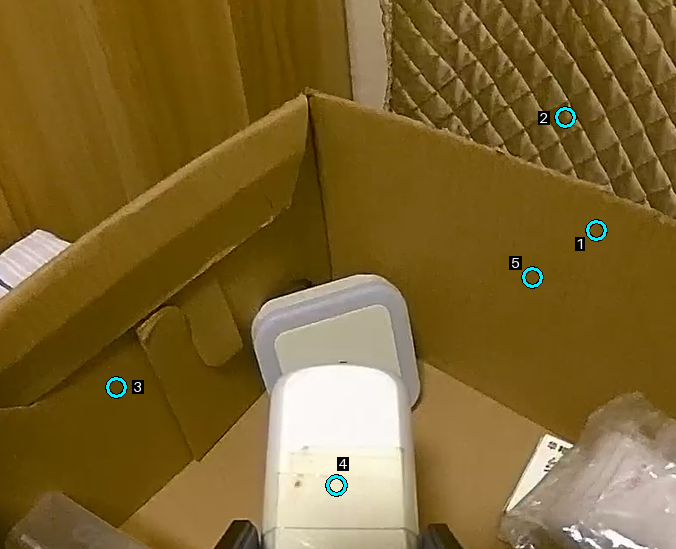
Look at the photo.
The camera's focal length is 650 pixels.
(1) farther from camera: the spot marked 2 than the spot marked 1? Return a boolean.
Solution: true
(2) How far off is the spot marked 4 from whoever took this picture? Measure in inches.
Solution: ~5.7 in
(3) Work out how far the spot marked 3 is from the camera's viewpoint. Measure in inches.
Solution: ~9.0 in
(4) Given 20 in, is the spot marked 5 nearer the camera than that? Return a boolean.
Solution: true
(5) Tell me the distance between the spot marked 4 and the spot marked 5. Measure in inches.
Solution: ~4.8 in
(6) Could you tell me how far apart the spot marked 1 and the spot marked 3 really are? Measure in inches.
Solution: ~7.0 in
